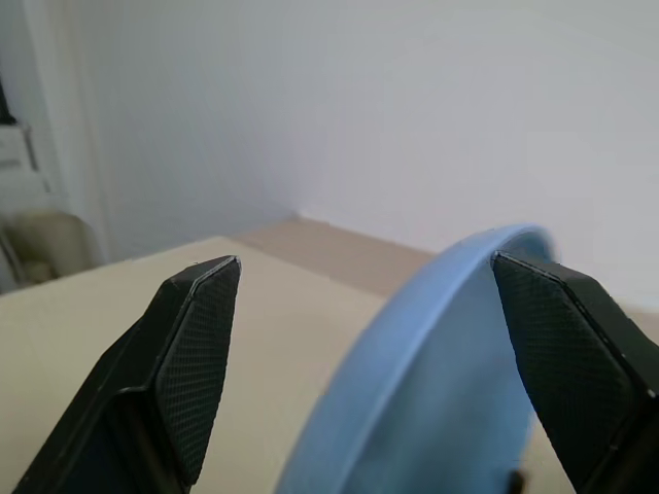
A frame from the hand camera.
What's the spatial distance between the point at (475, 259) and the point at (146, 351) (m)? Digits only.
0.075
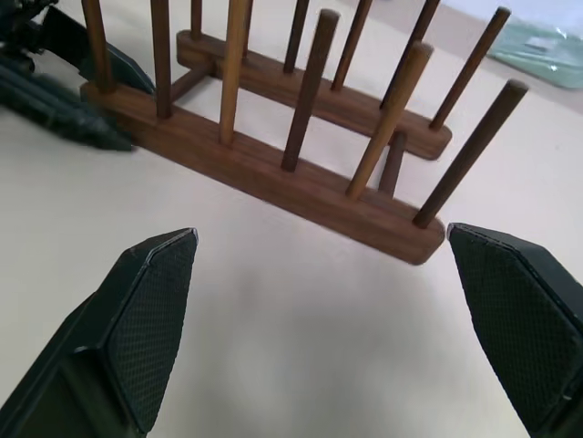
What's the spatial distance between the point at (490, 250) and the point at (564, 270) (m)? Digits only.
0.015
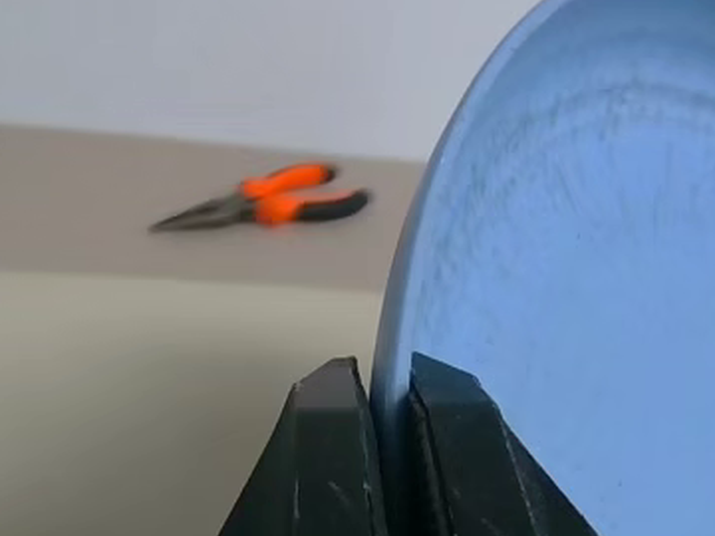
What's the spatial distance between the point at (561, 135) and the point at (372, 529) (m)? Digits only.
0.100
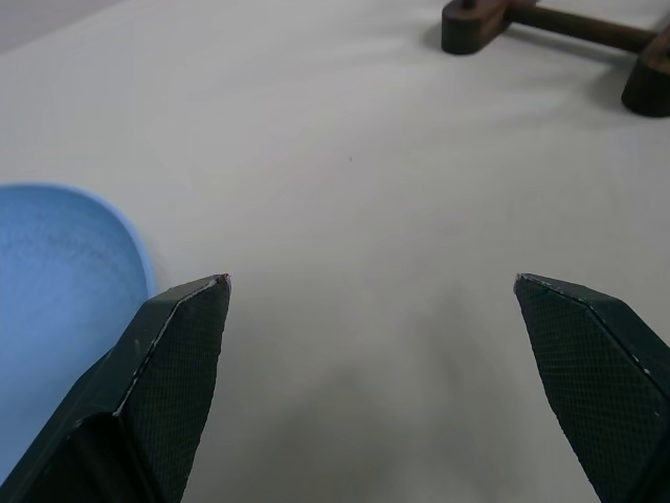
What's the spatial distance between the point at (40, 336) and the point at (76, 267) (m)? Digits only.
0.031
